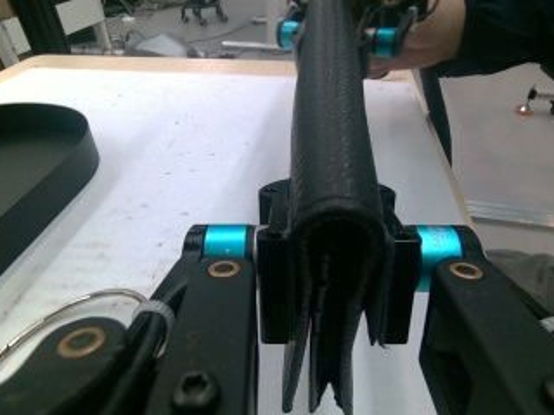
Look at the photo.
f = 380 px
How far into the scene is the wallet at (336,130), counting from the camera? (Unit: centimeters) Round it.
~9 centimeters.
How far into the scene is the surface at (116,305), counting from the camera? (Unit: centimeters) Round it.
~21 centimeters.
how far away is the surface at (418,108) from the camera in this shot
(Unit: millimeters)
~392 millimeters.
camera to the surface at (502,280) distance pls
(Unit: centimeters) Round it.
~7 centimeters.
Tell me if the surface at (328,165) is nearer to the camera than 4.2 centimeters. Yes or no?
No.
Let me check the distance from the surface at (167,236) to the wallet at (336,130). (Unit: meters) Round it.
~0.18 meters.
